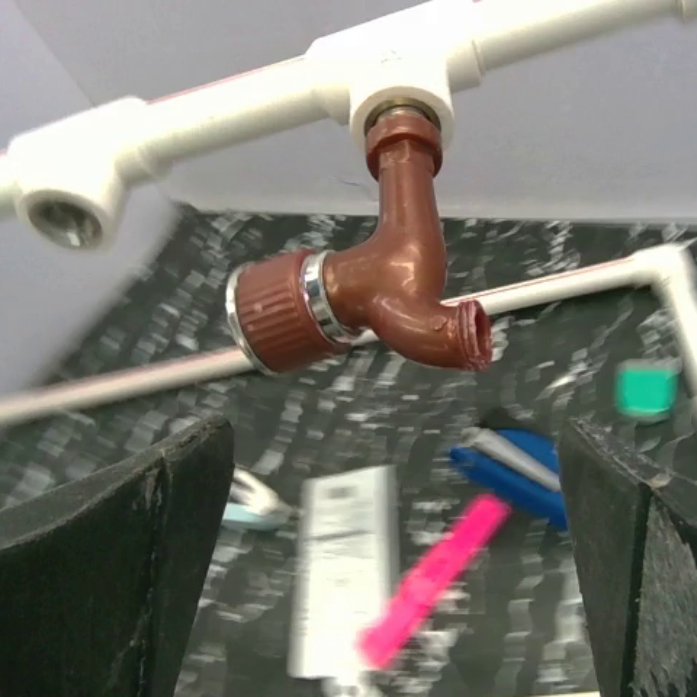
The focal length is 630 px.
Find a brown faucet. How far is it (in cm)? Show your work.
Location: (304, 301)
Opposite edges: (227, 294), (442, 237)
Span in the image = √((442 − 227)² + (294 − 237)²) = 222 px
Physical span ≈ 6.8 cm
Distance = focal length × physical span / span in the image = 630 × 6.8 / 222 = 19.3 cm
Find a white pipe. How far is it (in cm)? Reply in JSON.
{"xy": [658, 267], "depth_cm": 59.3}
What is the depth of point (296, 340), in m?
0.19
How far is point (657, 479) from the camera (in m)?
0.10
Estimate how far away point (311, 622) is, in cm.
51.0
